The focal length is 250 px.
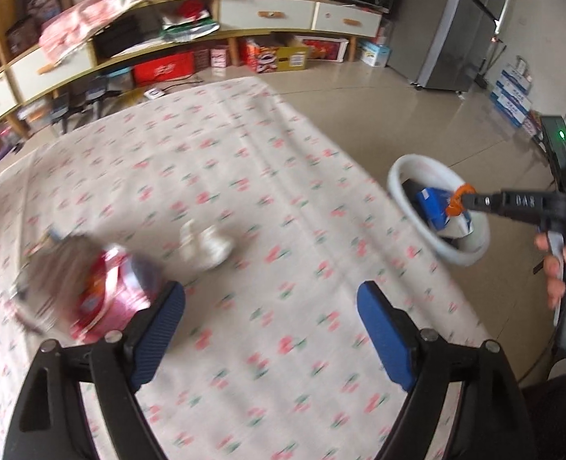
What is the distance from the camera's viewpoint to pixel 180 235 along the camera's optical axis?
20.7 centimetres

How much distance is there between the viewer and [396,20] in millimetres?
1046

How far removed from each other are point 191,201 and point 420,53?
5.342ft

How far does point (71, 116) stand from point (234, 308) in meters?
1.17

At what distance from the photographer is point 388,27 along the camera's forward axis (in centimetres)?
110.5

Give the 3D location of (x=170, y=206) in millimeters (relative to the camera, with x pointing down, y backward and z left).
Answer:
(-22, -220, 107)

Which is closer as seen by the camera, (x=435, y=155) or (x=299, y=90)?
(x=435, y=155)

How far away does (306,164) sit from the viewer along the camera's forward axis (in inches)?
10.71

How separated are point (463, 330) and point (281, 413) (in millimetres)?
195

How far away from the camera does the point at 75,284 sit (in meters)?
0.14

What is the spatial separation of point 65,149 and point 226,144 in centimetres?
24.0

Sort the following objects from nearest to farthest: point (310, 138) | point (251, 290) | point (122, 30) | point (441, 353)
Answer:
1. point (441, 353)
2. point (251, 290)
3. point (310, 138)
4. point (122, 30)

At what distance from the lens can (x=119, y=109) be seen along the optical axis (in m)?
0.78

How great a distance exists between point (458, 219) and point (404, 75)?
143.2 cm

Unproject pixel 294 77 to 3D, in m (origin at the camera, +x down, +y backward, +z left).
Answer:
(-0.719, -1.029, -0.063)

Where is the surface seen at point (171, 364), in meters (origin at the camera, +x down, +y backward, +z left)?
(0.101, -0.153, 0.081)

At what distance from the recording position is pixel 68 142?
0.796 ft

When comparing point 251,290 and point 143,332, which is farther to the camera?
point 251,290

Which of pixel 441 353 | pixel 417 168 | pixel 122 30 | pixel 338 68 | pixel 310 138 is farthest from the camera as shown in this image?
pixel 338 68

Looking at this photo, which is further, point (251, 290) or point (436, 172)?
point (436, 172)

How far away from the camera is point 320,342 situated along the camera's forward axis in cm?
17.8

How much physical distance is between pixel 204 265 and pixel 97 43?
109.2cm

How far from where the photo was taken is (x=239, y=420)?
0.14 metres
